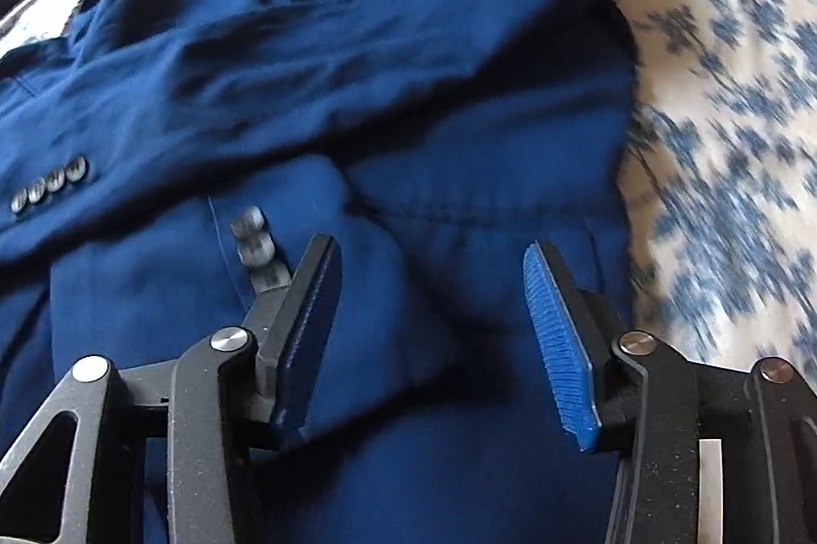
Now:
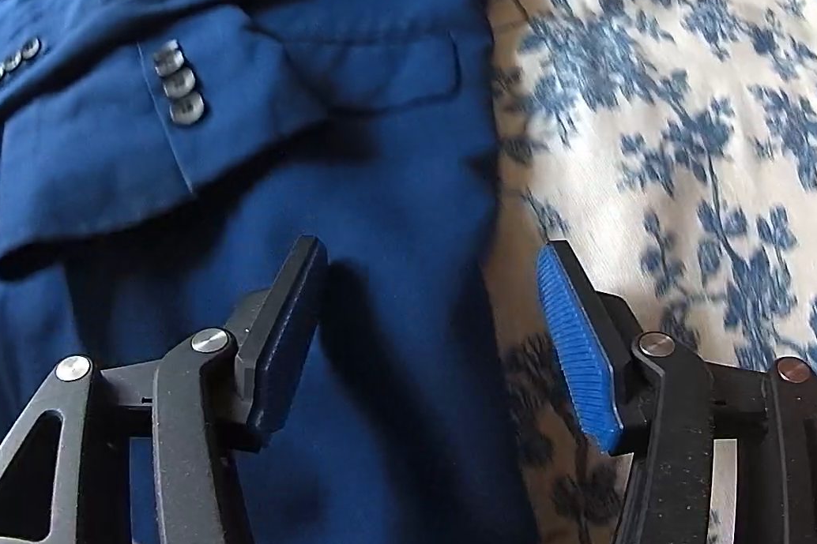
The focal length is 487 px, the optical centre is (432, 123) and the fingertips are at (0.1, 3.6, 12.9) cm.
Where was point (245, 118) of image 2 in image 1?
[363, 350]
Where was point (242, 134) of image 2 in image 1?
[364, 375]
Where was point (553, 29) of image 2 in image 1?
[685, 205]
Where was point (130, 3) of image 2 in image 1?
[196, 139]
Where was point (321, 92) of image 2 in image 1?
[443, 301]
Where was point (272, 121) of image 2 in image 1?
[401, 364]
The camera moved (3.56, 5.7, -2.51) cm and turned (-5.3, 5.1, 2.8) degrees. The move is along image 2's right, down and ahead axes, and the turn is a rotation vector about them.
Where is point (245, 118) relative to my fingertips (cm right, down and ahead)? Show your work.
Match in image 1: (363, 350)
Lens distortion: too large to triangulate
Estimated depth ≈ 15.9 cm
Right of the camera ≈ -6.4 cm
Down from the camera ≈ -0.1 cm
From the fingertips = (right, down, depth) - fingertips = (-6.4, -0.1, 15.9) - (0.1, 3.6, 12.9) = (-6.5, -3.7, 3.0) cm
Between the fingers? no
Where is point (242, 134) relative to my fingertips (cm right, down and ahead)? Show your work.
Match in image 1: (364, 375)
Lens distortion: too large to triangulate
Estimated depth ≈ 15.5 cm
Right of the camera ≈ -6.4 cm
Down from the camera ≈ 0.4 cm
From the fingertips = (right, down, depth) - fingertips = (-6.4, 0.4, 15.5) - (0.1, 3.6, 12.9) = (-6.5, -3.2, 2.6) cm
Between the fingers? no
